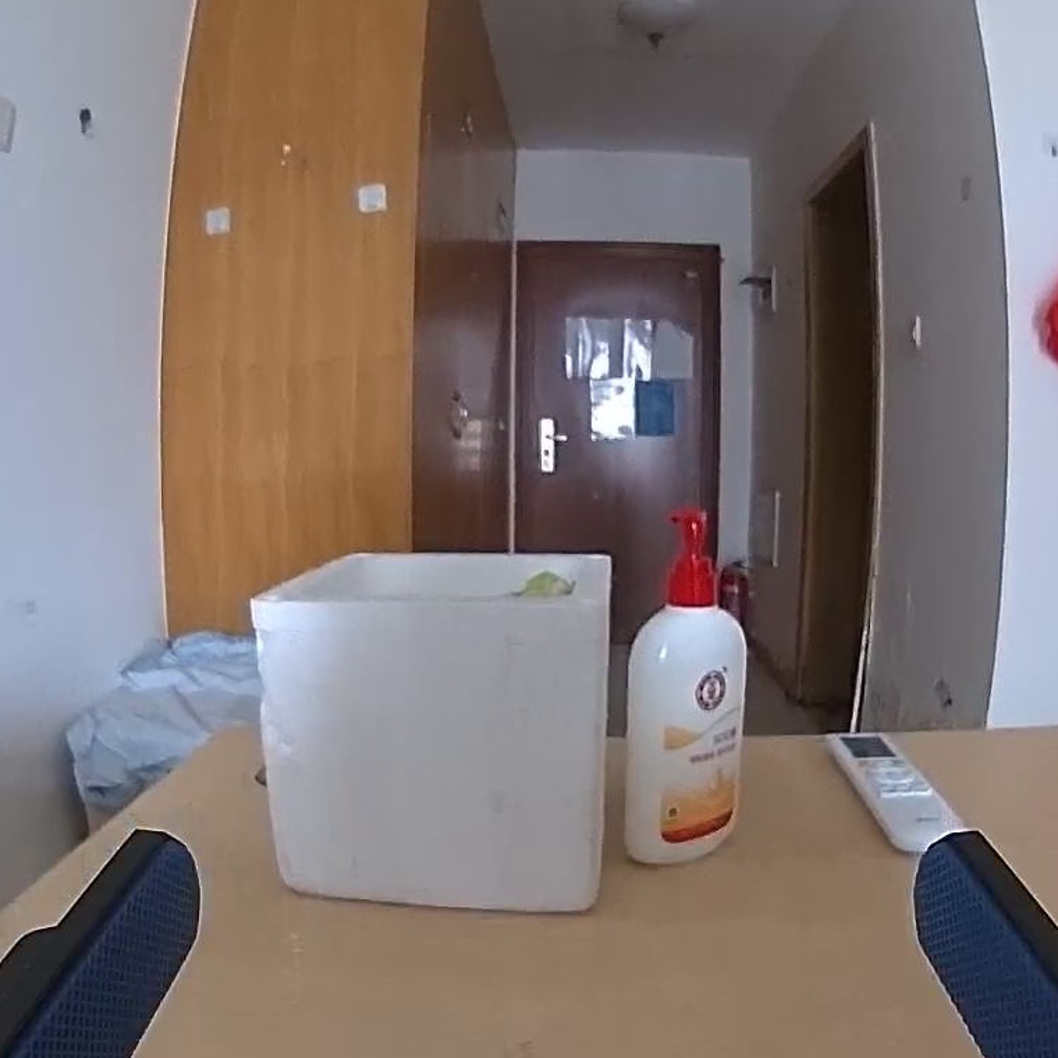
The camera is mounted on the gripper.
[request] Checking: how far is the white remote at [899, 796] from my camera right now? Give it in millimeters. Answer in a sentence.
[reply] From the lens, the white remote at [899, 796] is about 518 mm away.
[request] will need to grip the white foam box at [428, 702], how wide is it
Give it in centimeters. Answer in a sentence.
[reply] From the image, the width of the white foam box at [428, 702] is estimated at 17.1 cm.
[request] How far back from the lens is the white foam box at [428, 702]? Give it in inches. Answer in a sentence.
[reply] From where the picture was taken, the white foam box at [428, 702] is about 15.7 in away.
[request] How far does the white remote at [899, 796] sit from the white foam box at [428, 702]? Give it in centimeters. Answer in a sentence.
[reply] The 3D distance between the white foam box at [428, 702] and the white remote at [899, 796] comes to 32.0 cm.
